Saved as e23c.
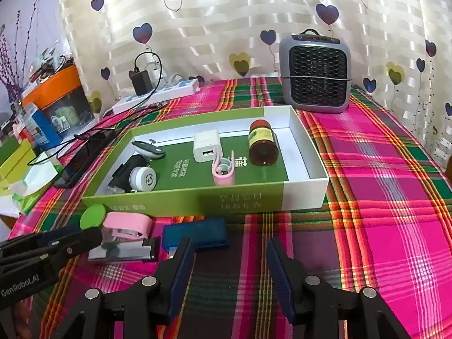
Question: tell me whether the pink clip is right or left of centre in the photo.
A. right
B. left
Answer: B.

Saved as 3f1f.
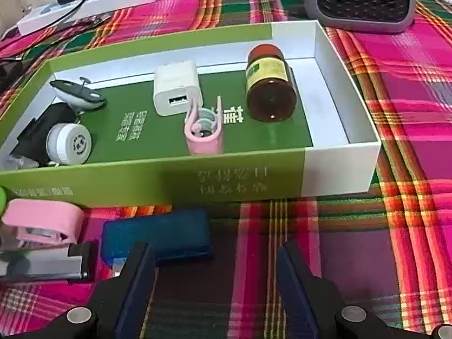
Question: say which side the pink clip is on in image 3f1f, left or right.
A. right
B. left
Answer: B.

